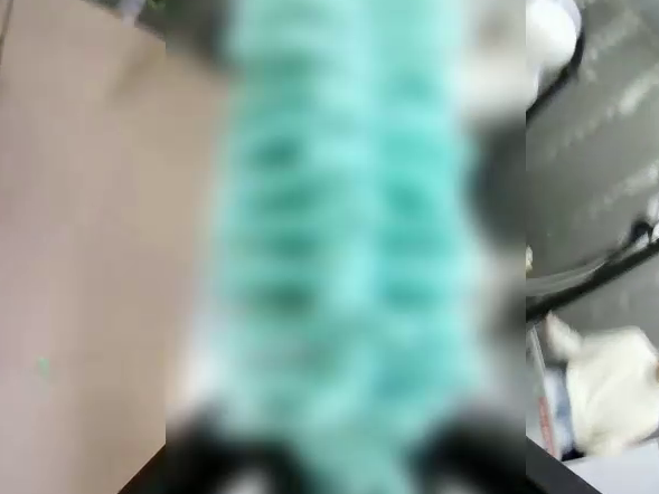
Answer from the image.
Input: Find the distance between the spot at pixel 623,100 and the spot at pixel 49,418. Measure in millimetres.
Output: about 3372mm
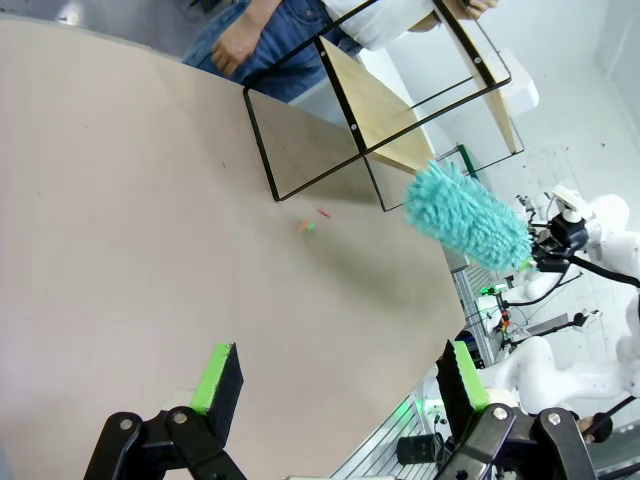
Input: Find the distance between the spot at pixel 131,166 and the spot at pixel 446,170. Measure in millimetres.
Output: about 388mm
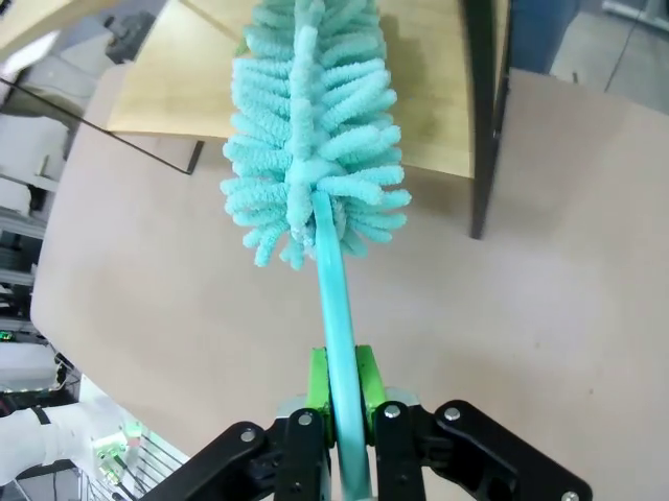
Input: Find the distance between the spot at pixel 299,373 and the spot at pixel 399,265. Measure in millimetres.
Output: about 153mm
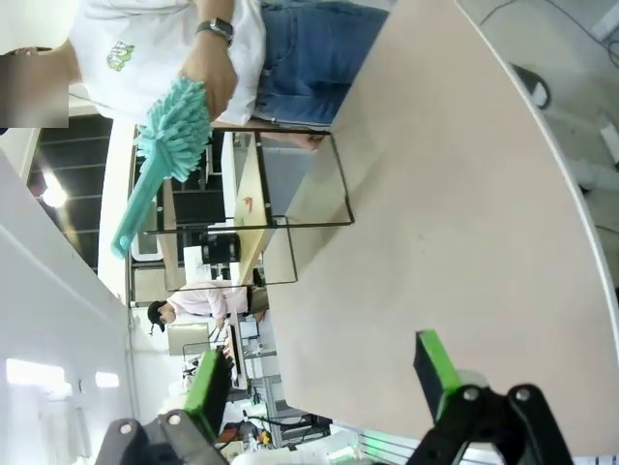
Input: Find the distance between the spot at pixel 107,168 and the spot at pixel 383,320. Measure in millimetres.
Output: about 5252mm
